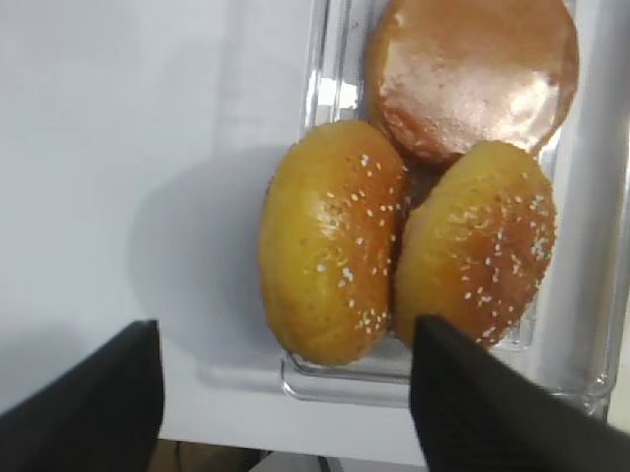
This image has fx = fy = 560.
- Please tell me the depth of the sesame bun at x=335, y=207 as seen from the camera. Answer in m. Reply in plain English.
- Seen from the camera, the sesame bun at x=335, y=207 lies at a depth of 0.179 meters.
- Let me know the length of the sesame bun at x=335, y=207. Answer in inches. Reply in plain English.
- Along its longest axis, the sesame bun at x=335, y=207 measures 3.4 inches.
